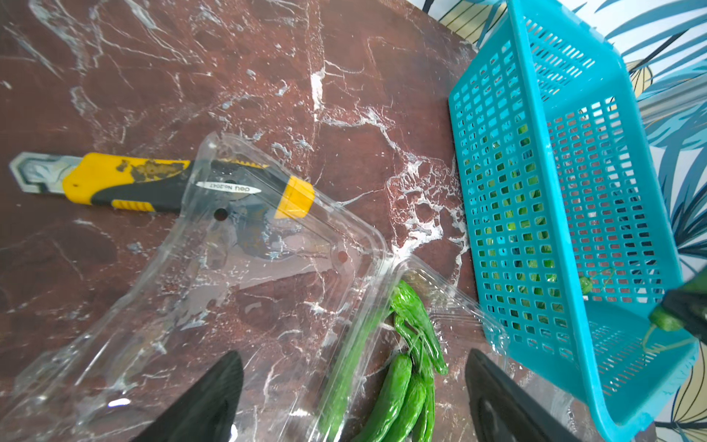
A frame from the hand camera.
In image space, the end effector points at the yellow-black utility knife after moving up.
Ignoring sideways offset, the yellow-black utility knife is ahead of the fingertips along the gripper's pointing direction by 7.1 cm.
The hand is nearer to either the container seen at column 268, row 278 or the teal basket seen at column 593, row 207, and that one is the container.
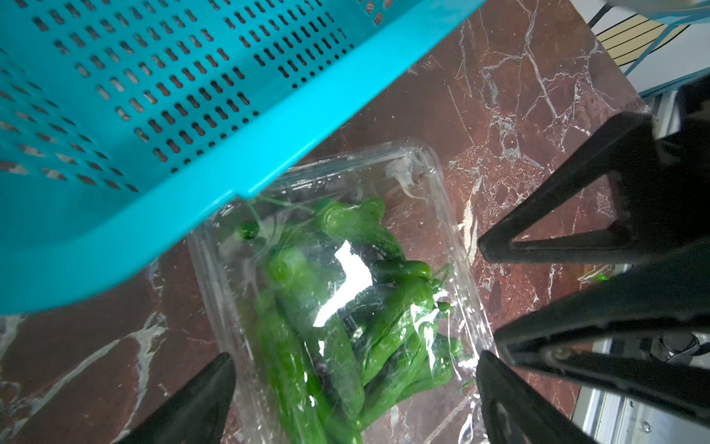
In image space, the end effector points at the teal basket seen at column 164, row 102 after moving up.
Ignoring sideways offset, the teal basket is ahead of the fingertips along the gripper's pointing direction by 11.0 cm.
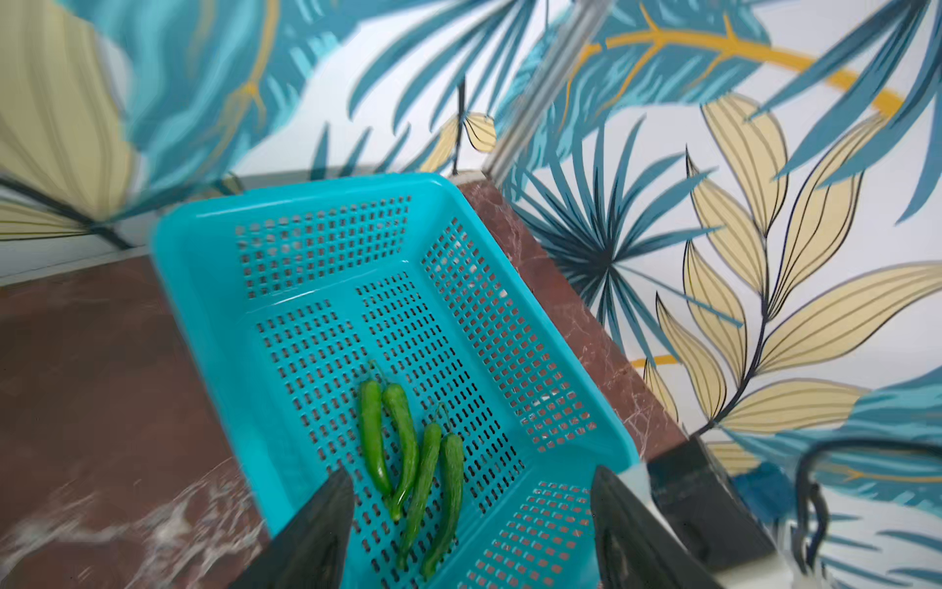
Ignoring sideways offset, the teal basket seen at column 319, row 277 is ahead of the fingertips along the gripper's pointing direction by 24.7 cm.
